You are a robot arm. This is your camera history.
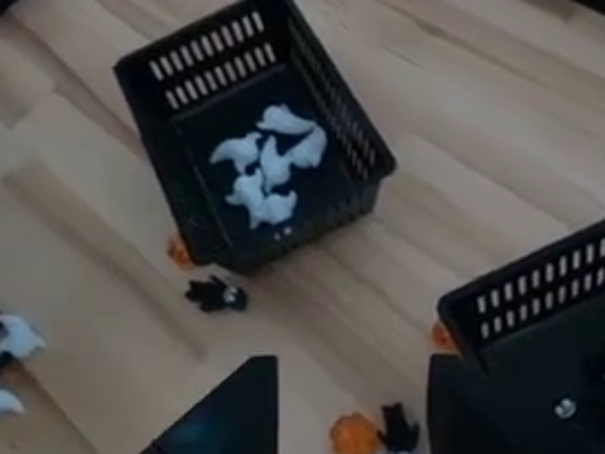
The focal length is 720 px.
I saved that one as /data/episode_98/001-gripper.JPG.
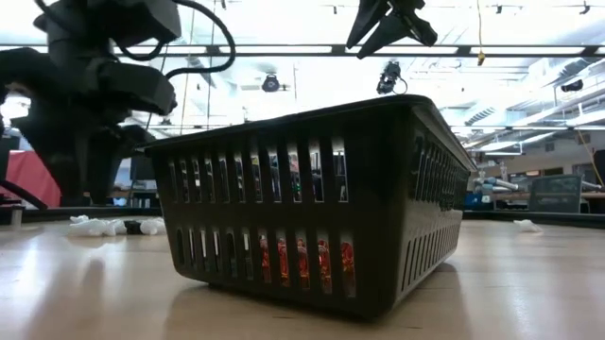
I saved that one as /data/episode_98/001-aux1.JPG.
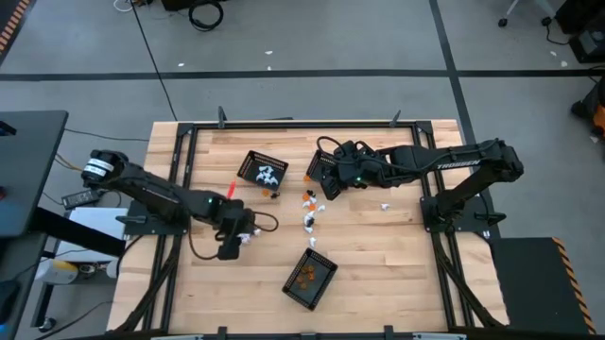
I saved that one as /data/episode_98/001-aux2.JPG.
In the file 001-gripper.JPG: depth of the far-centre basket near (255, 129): 45.5 centimetres
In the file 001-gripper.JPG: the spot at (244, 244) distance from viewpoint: 37.8 centimetres
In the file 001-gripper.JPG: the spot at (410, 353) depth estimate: 37.1 centimetres
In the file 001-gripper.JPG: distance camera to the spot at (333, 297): 39.5 centimetres
